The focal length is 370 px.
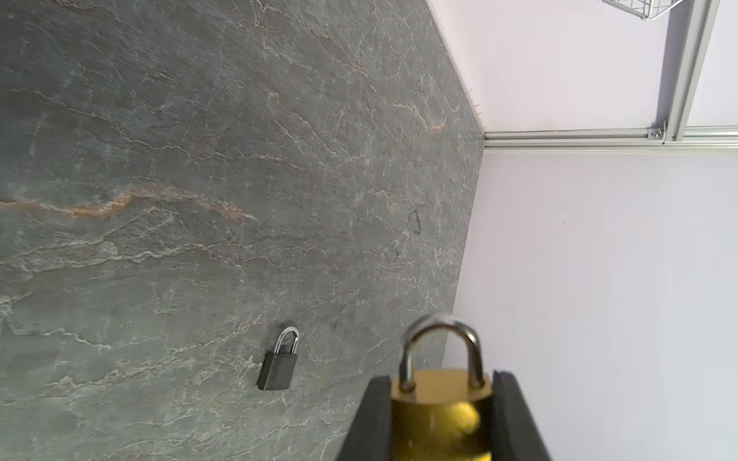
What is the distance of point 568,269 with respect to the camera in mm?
704

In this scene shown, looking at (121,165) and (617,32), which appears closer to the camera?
(121,165)

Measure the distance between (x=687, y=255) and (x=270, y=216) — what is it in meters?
0.714

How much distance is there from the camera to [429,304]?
0.647m

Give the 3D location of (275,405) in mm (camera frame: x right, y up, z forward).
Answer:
(-81, -149, 387)

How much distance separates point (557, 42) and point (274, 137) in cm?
51.9

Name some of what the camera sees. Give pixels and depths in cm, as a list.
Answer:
- brass padlock (441, 439): 7.8 cm

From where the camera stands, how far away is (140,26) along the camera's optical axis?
0.255m

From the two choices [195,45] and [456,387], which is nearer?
[456,387]

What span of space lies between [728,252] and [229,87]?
2.639 feet

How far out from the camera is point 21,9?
0.703 feet

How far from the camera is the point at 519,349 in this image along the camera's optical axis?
0.704m

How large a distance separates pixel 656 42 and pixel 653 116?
0.186m

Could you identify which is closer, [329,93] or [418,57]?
[329,93]

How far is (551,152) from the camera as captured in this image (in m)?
0.795

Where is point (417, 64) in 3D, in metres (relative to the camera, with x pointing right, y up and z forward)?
(0.076, 0.238, 0.544)

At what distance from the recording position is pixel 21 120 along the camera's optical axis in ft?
0.728

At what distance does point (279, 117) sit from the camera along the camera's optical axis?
350mm
